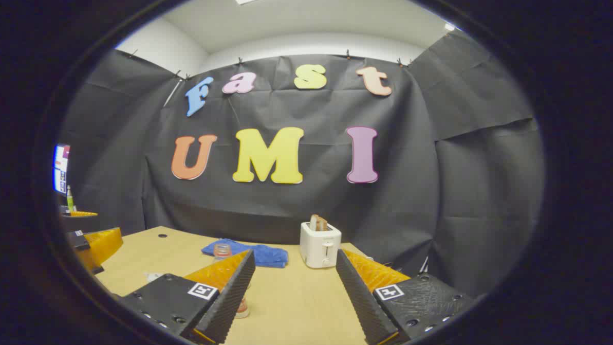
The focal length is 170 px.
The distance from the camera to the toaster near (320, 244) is 52 centimetres.
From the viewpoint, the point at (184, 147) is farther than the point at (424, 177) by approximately 26 centimetres.
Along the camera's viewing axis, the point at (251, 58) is 106 centimetres out.
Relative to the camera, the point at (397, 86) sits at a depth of 76 centimetres.
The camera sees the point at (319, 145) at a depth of 80 centimetres.
